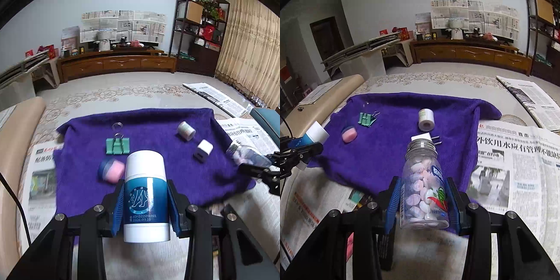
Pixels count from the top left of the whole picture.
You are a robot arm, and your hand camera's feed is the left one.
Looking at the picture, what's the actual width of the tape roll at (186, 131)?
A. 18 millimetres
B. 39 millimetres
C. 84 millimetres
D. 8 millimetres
B
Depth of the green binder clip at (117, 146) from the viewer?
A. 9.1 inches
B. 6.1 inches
A
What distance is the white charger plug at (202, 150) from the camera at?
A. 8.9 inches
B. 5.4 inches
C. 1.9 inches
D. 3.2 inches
A
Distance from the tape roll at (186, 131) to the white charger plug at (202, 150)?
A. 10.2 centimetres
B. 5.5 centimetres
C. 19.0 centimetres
B
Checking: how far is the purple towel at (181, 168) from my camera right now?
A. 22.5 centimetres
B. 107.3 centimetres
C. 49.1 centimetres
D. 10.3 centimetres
A
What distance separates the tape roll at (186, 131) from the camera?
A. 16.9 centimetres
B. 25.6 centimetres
B
